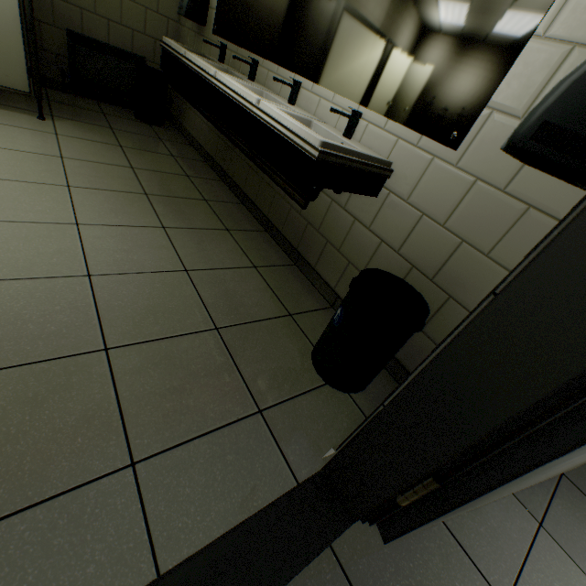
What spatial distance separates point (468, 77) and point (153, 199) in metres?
2.18

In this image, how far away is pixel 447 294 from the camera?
149cm

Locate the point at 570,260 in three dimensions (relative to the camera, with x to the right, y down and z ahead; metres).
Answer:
(0.51, -0.06, 0.54)

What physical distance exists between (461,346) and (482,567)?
1071mm

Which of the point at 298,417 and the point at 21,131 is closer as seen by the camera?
the point at 298,417

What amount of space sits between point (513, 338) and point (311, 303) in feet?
4.81

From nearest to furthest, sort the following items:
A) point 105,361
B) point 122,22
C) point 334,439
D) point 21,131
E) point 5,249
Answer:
point 105,361 < point 334,439 < point 5,249 < point 21,131 < point 122,22

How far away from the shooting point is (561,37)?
1083mm

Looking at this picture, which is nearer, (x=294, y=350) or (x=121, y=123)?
(x=294, y=350)

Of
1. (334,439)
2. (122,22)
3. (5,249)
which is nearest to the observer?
(334,439)

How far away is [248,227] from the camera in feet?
8.47

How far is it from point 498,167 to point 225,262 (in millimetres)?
1605

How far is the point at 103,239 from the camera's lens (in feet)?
5.80

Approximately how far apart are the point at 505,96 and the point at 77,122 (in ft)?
12.0

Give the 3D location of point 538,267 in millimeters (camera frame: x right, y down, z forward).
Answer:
(485, -50, 579)

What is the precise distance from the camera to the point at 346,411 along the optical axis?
1.45m

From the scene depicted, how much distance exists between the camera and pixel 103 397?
3.60 ft

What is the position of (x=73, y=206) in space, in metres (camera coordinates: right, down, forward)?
(-1.43, -0.56, 1.91)

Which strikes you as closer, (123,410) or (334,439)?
(123,410)

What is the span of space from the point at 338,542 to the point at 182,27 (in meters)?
5.16

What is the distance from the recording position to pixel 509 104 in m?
1.22

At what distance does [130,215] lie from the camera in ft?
6.77

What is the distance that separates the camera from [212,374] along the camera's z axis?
134 centimetres
